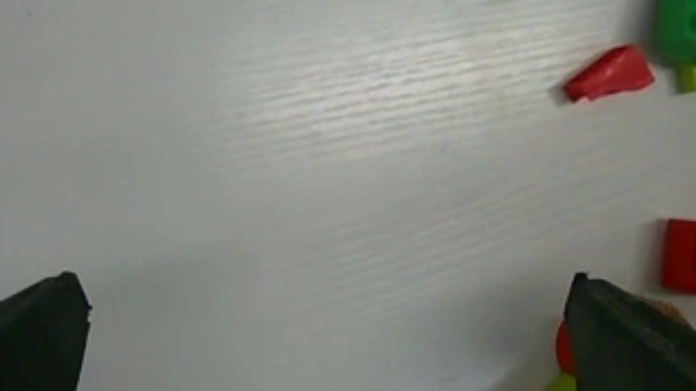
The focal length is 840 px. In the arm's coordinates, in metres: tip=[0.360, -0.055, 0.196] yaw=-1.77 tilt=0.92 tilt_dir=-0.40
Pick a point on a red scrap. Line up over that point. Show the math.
Red scrap: at (621, 69)
Spot straight below the gripper: (220, 249)
Error right in the picture ≈ 0.168 m
Error up in the picture ≈ 0.074 m
Picture right, in the arm's axes = (cos(yaw), sin(yaw)) = (cos(-1.77), sin(-1.77)) = (-0.198, -0.980)
Picture up, in the arm's axes = (-sin(yaw), cos(yaw)) = (0.980, -0.198)
Move = error right · picture right + error up · picture up = 0.168 · (-0.198, -0.980) + 0.074 · (0.980, -0.198) = (0.039, -0.179) m
New position = tip + move = (0.360, -0.055) + (0.039, -0.179) = (0.399, -0.234) m
Length of the move = √(0.039² + (-0.179)²) = 0.183 m
Lined up before the move (within 0.02 m)? 0.183 ≥ 0.02, so no
